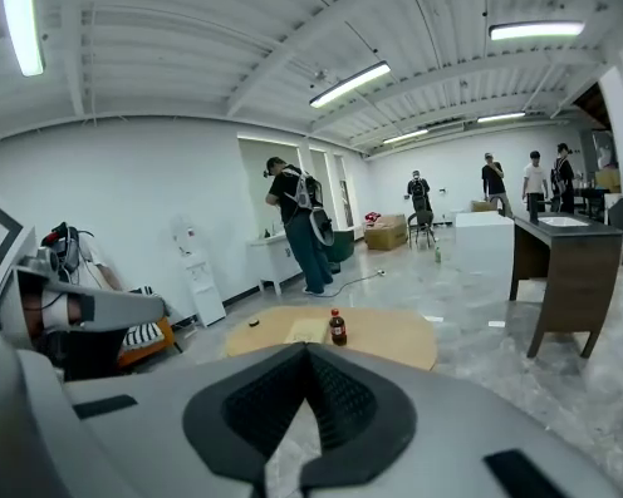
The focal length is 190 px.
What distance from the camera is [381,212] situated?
5657 mm

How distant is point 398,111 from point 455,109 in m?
1.357

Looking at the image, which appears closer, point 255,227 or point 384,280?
point 384,280

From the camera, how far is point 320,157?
4533 millimetres

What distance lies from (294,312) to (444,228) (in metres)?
5.413

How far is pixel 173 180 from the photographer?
2.042 metres

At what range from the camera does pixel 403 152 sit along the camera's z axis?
5008 millimetres

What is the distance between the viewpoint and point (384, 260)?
318.6 cm

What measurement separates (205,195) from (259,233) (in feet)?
3.339

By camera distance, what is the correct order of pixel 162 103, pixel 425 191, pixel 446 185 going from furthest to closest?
pixel 446 185, pixel 425 191, pixel 162 103

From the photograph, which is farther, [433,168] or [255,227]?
[433,168]

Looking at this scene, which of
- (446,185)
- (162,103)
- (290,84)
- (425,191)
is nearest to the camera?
(162,103)

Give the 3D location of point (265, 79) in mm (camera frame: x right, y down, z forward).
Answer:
(-540, -2022, 1805)

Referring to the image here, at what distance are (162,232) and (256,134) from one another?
2288 mm

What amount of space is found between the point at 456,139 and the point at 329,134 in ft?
11.375

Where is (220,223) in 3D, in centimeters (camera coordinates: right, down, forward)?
(-127.8, -35.8, 251.6)

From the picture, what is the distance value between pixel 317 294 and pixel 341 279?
543 millimetres

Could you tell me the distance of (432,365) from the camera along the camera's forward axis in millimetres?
510

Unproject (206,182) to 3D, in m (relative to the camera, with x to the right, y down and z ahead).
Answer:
(-1.446, -0.928, 2.370)

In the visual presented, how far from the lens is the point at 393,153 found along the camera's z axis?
5168 millimetres

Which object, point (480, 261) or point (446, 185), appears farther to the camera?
point (446, 185)

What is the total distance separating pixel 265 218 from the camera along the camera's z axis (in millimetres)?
3144

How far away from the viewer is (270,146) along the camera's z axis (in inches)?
132.14
